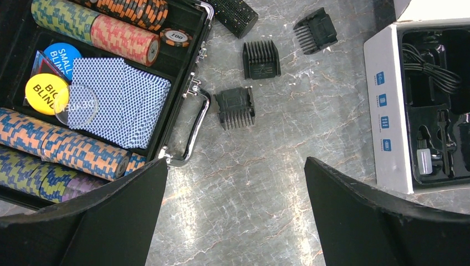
If this photo were cropped to just its right half, would most of the white box at 422,14 survive the crop?
yes
To keep the part of the white box at 422,14 in the shot while discarding one half, left or right, which half goes?
left
